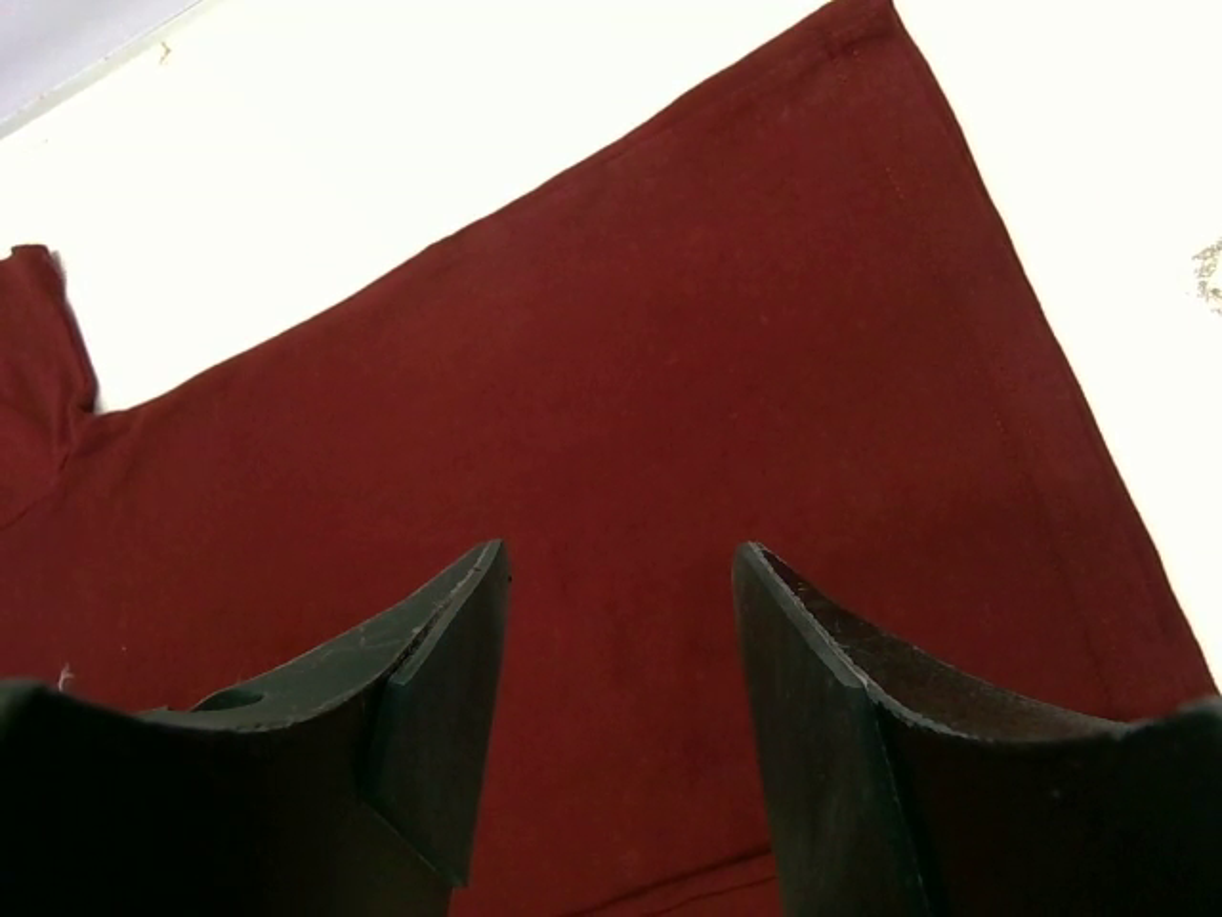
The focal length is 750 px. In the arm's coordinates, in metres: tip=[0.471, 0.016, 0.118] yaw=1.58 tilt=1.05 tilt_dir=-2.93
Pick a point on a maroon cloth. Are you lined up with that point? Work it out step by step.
Maroon cloth: pixel (760, 325)
Where the gripper would land, going straight down: (725, 565)
Gap right in the image ≈ 0.014 m
Gap up in the image ≈ 0.078 m
Image right, in the arm's axes = (cos(yaw), sin(yaw)) = (cos(1.58), sin(1.58)) = (-0.009, 1.000)
Image up, in the arm's axes = (-sin(yaw), cos(yaw)) = (-1.000, -0.009)
Move = gap right · image right + gap up · image up = 0.014 · (-0.009, 1.000) + 0.078 · (-1.000, -0.009) = (-0.078, 0.013) m
Goal = tip + move = (0.471, 0.016) + (-0.078, 0.013) = (0.393, 0.029) m
Length of the move = √((-0.078)² + 0.013²) = 0.079 m
Lined up (within 0.02 m)? 0.079 ≥ 0.02, so no
